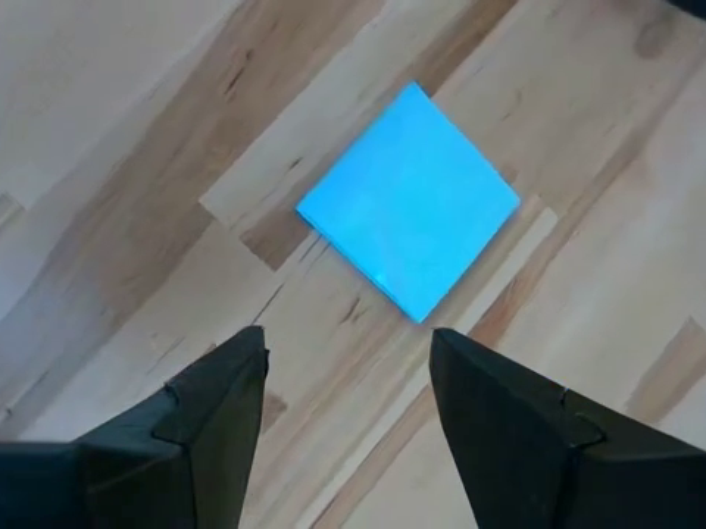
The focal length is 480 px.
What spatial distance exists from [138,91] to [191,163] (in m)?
0.036

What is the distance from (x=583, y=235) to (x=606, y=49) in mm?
96

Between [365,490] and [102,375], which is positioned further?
[365,490]

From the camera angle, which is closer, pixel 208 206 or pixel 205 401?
pixel 205 401

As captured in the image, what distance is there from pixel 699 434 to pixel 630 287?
0.096m

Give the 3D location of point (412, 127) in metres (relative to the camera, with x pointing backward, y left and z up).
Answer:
(-0.216, -0.026, 0.061)

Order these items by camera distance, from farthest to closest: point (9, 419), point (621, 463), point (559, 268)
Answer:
point (559, 268), point (9, 419), point (621, 463)

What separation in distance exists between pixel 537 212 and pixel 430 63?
8.9 centimetres

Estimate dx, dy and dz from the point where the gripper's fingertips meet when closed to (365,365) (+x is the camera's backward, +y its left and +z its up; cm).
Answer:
(-11.0, -0.4, -2.6)

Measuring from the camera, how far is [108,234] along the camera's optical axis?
0.186 m

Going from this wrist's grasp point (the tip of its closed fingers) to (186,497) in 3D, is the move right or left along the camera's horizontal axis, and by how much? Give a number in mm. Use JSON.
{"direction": "left", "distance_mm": 21}

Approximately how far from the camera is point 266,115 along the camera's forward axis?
204 millimetres

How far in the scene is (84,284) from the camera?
18.4 centimetres

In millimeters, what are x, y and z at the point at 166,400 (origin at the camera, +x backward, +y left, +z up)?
(-66, 27, -20)

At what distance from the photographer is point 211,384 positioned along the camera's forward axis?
73 mm

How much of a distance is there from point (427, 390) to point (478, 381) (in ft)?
0.493

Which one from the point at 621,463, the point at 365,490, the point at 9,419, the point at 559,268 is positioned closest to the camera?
the point at 621,463

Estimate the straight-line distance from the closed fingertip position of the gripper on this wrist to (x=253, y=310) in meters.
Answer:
0.104

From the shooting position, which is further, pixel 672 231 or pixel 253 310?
pixel 672 231

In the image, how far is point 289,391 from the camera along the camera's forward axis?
209 millimetres

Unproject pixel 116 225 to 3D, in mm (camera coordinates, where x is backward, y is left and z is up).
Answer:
(-187, 97, 16)

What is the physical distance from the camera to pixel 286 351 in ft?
0.684

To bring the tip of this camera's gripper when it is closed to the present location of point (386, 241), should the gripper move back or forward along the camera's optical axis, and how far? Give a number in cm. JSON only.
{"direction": "forward", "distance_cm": 10.3}

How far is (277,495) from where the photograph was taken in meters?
0.209

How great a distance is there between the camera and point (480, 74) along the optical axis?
0.232 metres

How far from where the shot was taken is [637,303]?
262 millimetres

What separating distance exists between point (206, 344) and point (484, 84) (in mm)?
177
